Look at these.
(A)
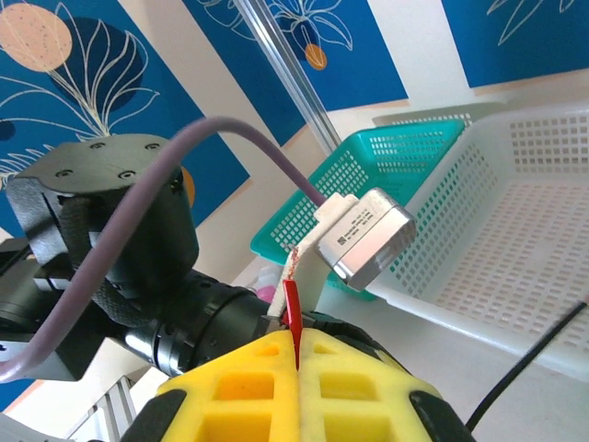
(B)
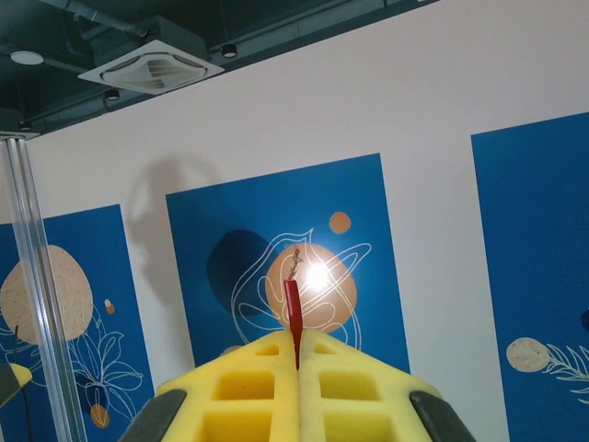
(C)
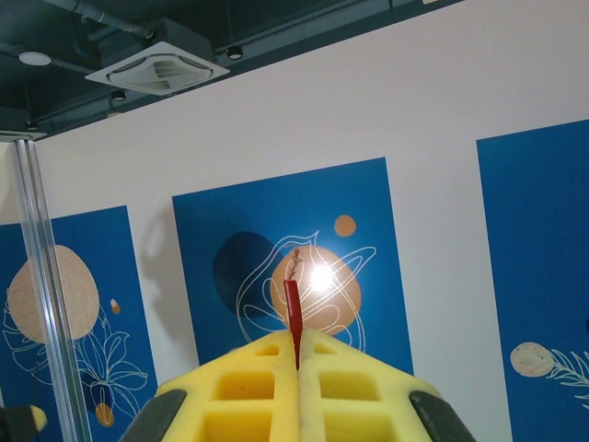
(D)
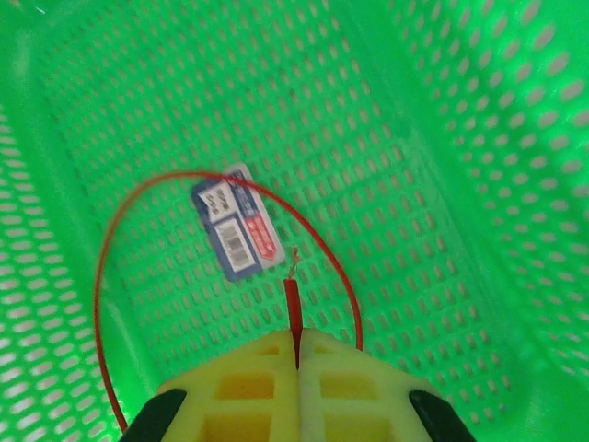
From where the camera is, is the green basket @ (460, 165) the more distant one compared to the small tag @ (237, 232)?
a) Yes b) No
b

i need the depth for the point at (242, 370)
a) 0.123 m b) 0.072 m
b

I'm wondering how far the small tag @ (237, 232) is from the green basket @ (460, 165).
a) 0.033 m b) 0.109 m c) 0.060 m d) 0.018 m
b

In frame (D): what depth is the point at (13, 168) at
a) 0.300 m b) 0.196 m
b

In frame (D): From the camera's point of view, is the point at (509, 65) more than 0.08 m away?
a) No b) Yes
b

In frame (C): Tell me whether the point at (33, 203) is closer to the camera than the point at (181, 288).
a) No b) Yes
a

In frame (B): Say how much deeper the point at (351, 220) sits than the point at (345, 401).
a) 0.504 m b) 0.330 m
a

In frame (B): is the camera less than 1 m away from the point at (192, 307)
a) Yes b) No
a

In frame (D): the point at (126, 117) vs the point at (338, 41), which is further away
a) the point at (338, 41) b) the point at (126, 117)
b

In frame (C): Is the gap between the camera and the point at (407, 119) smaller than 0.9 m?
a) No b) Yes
b

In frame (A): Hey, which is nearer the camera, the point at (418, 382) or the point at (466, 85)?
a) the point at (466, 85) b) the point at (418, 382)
b

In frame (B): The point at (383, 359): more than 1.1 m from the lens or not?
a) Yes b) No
b

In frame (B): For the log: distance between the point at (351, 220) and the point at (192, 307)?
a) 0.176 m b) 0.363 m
b

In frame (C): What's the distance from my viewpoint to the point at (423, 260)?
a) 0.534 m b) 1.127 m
a

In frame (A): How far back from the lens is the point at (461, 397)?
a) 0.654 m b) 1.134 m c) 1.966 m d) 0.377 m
d

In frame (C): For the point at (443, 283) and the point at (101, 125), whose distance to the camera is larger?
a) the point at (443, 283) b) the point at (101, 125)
b

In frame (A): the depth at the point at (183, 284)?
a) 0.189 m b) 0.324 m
a

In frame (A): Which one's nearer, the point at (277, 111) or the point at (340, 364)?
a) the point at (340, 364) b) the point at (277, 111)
a

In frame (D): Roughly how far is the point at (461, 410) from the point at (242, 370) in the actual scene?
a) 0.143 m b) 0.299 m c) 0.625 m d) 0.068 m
a

